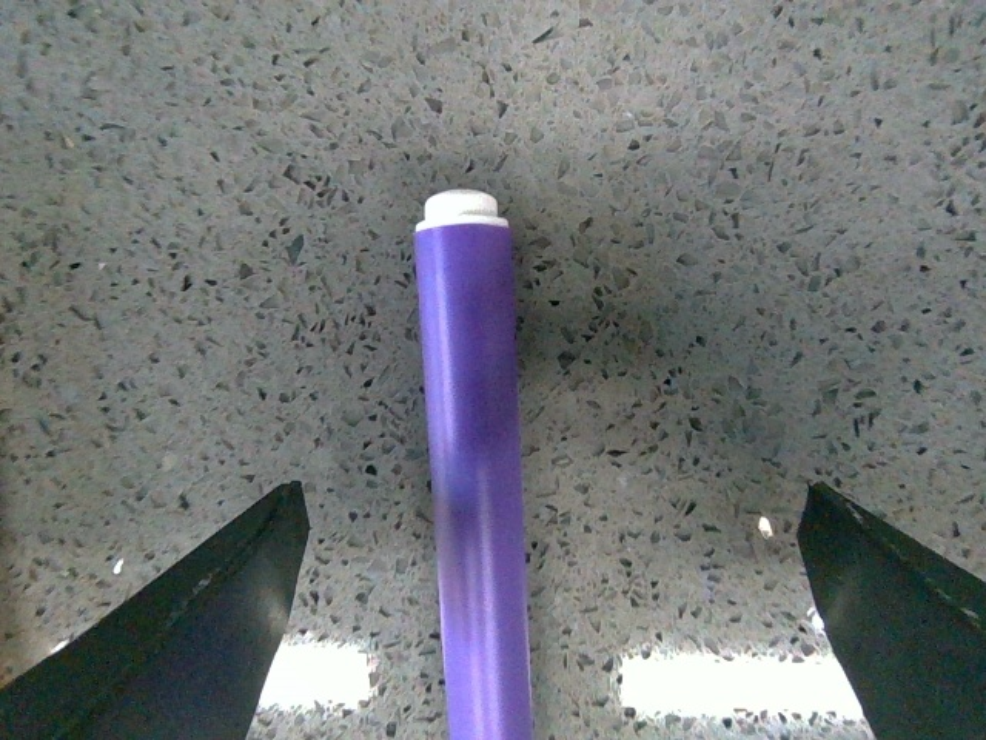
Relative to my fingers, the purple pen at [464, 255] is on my left.
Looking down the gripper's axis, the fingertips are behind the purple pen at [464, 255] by 1.6 cm.
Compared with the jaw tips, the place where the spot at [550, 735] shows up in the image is lower.
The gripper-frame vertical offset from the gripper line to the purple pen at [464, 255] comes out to 3.8 cm up.
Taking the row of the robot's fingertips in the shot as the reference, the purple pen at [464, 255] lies above it.
